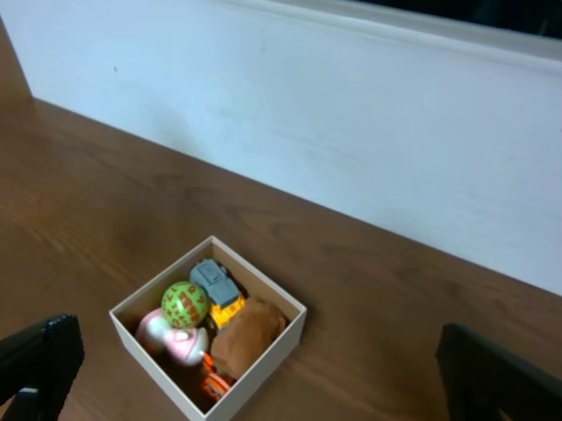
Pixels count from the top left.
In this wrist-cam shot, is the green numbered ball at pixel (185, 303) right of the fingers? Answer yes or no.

No

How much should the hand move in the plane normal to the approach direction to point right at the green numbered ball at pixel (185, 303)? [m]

left 0.100 / down 0.265

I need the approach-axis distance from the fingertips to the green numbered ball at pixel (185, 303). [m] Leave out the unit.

0.350

